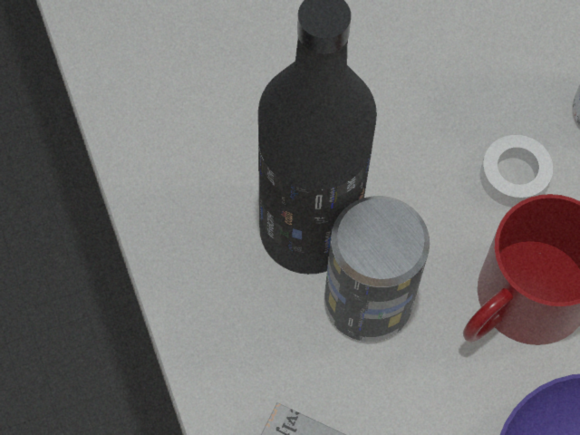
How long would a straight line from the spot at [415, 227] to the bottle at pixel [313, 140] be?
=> 11 cm
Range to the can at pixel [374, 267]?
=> 88 cm
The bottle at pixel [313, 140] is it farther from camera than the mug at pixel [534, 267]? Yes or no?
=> No
